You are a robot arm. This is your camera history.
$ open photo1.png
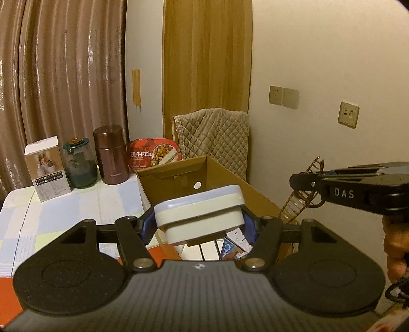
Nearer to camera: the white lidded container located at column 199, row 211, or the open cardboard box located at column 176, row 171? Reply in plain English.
Closer: the white lidded container
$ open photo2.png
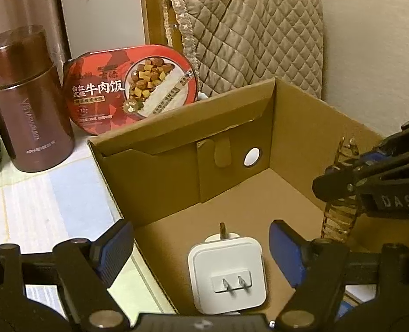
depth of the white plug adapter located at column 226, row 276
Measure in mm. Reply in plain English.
It's 250mm away.
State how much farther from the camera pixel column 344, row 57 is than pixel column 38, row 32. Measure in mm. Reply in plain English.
The gap is 418mm.
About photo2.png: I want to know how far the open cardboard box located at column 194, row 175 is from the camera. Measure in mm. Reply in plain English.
Estimated at 347mm.
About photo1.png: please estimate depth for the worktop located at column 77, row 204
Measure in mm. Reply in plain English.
About 510mm from the camera.
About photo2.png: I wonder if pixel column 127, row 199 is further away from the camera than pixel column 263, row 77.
no
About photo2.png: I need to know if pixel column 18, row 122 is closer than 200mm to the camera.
no
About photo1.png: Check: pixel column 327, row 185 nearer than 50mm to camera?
no
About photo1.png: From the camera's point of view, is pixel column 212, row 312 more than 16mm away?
yes
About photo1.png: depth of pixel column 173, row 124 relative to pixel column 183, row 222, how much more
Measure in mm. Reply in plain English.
Around 682mm, I think.
